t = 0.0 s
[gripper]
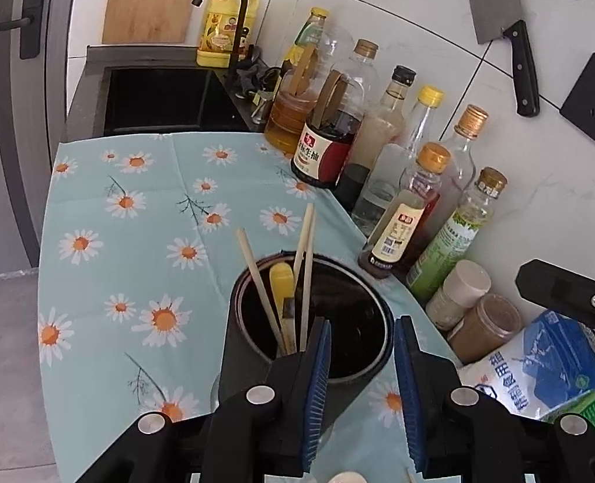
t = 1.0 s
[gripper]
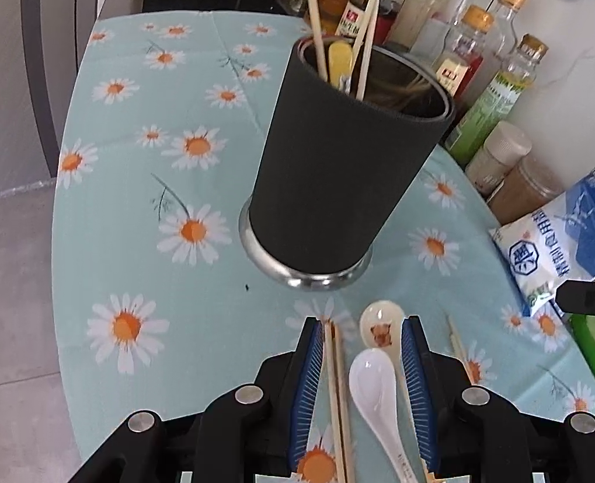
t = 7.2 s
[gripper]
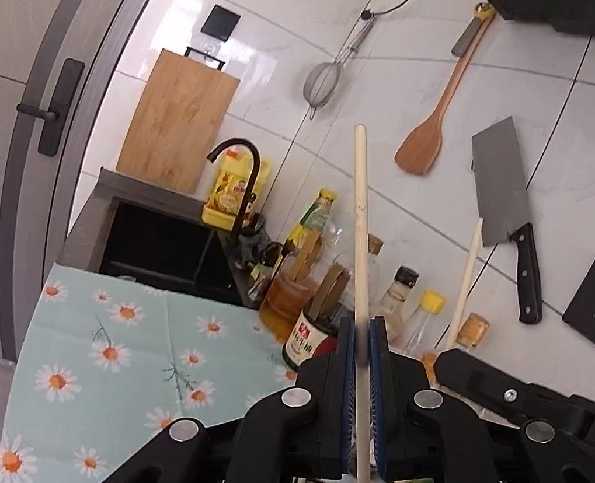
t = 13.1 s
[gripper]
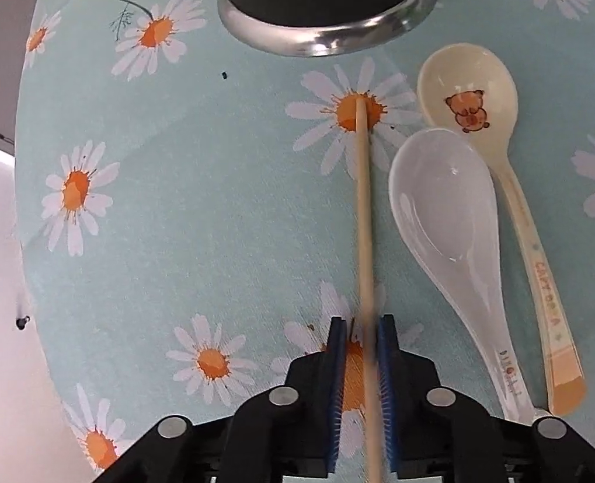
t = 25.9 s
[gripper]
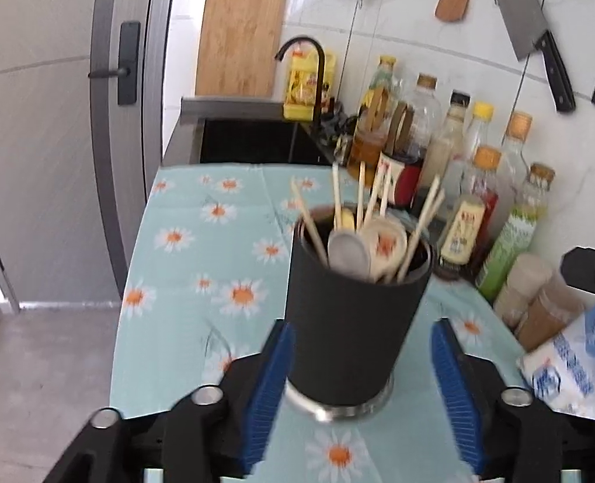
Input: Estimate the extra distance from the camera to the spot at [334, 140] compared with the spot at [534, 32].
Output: 57 cm.
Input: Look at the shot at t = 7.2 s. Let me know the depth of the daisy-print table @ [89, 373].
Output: 38 cm.
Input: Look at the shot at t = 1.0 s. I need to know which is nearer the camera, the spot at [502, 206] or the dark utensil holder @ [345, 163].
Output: The dark utensil holder @ [345, 163].
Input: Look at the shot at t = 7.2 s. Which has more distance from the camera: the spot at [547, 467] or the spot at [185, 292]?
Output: The spot at [185, 292].
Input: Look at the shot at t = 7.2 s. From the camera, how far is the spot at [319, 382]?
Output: 9 cm.
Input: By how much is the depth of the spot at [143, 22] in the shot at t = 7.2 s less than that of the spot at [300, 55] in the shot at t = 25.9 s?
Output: 24 cm.
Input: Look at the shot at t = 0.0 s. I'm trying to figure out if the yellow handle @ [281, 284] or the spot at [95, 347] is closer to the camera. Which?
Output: The yellow handle @ [281, 284].
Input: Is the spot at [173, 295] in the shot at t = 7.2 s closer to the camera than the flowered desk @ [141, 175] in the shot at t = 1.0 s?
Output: No.
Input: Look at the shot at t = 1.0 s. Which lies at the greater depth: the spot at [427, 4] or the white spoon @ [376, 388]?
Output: The spot at [427, 4].
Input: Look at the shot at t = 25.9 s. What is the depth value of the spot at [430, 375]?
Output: 35 cm.
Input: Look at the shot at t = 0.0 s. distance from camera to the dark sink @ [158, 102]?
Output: 95 cm.
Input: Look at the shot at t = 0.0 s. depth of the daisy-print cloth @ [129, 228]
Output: 44 cm.
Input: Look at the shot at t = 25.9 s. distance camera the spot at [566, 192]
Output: 37 cm.
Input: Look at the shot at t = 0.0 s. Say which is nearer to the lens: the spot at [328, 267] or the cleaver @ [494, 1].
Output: The spot at [328, 267].
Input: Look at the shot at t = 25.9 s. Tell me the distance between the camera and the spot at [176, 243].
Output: 50 cm.
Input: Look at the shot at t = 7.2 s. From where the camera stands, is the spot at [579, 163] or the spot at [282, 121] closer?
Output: The spot at [579, 163].
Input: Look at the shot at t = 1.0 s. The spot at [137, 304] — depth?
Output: 25 cm.
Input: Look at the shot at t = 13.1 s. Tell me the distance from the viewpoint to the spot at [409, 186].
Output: 11 cm.
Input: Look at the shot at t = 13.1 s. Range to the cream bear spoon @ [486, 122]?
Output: 13 cm.
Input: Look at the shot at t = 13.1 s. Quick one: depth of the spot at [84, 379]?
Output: 15 cm.
